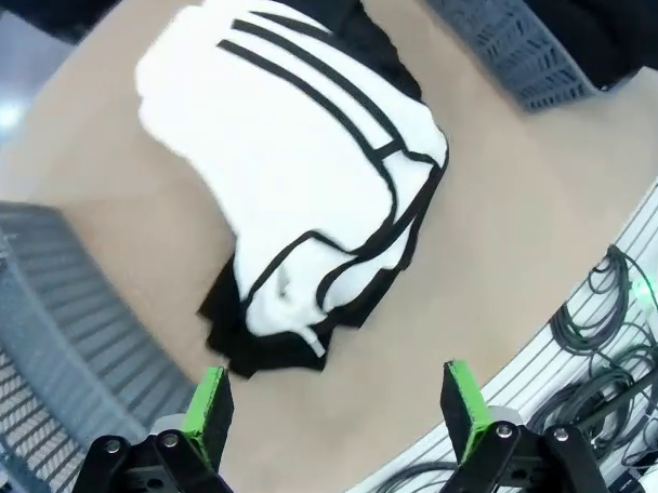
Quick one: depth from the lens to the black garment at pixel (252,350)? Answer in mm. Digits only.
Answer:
349
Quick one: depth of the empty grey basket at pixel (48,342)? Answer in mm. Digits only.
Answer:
369
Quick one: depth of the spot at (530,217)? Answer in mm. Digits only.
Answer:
370
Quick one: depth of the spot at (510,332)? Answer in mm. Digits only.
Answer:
379
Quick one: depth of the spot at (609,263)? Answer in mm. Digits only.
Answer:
508
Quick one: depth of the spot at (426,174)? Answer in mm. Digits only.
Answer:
317
